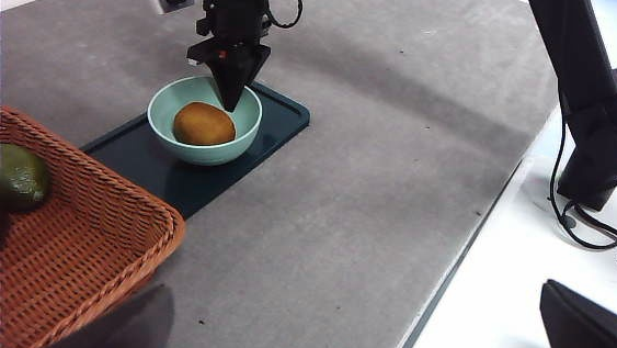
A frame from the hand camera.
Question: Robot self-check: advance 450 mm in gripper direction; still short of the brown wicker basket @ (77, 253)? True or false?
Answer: False.

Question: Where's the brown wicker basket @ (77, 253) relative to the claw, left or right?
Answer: Should be left.

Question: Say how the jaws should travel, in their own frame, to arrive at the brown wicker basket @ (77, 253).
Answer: Go 263 mm left, 159 mm down and 306 mm forward.

